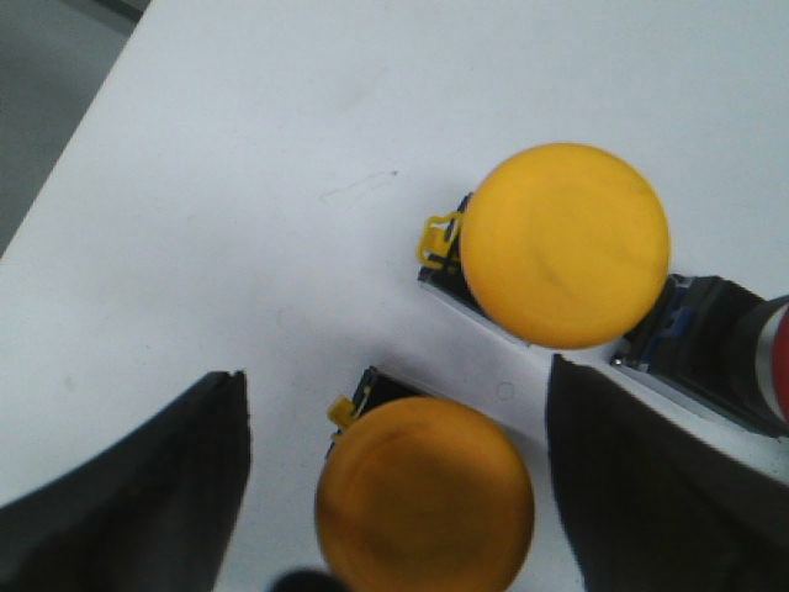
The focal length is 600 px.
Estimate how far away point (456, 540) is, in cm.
10.3
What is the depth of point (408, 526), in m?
0.103
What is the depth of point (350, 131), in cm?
18.6
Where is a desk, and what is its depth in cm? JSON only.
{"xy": [247, 184], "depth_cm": 18.3}
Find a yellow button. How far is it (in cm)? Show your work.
Pixel: (425, 501)
Edge pixels: (319, 479), (529, 479)
Span in pixels = 529 - 319 = 210 px
Real span ≈ 3.7 cm
Distance = focal length × real span / span in pixels = 600 × 3.7 / 210 = 10.6 cm
